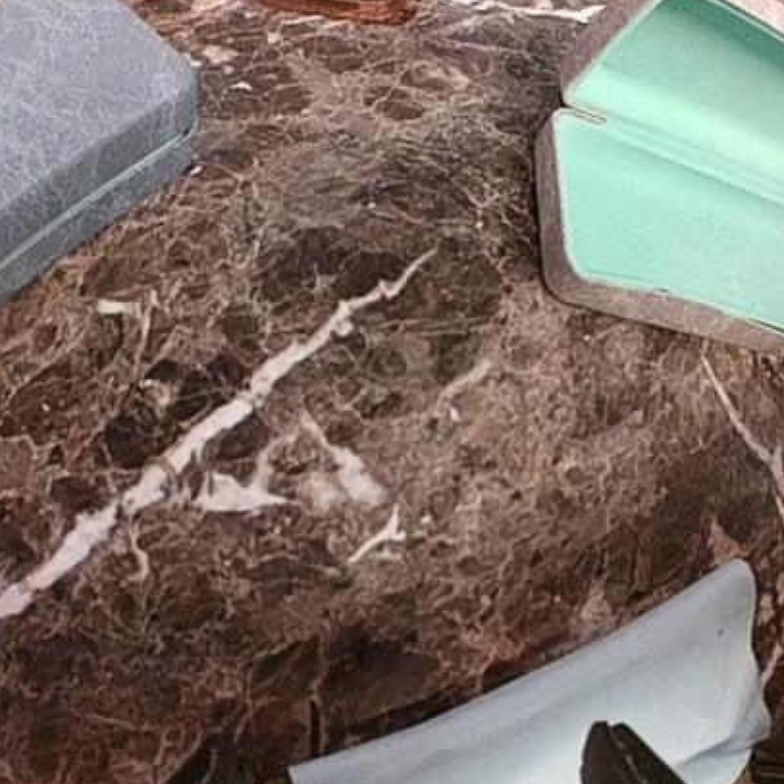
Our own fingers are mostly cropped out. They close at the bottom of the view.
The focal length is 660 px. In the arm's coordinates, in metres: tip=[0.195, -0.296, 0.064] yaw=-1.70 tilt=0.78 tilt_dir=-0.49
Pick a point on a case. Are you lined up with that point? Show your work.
Case: at (715, 164)
Going straight down, the gripper lands at: (342, 714)
Error right in the picture ~ 0.127 m
Error up in the picture ~ 0.168 m
Picture right, in the arm's axes = (cos(yaw), sin(yaw)) = (cos(-1.70), sin(-1.70)) = (-0.129, -0.992)
Picture up, in the arm's axes = (-sin(yaw), cos(yaw)) = (0.992, -0.129)
Move = error right * picture right + error up * picture up = 0.127 * (-0.129, -0.992) + 0.168 * (0.992, -0.129) = (0.150, -0.148) m
Goal = tip + move = (0.195, -0.296) + (0.150, -0.148) = (0.345, -0.444) m
Length of the move = sqrt(0.150**2 + (-0.148)**2) = 0.211 m
Lined up (within 0.02 m)? 0.211 >= 0.02, so no
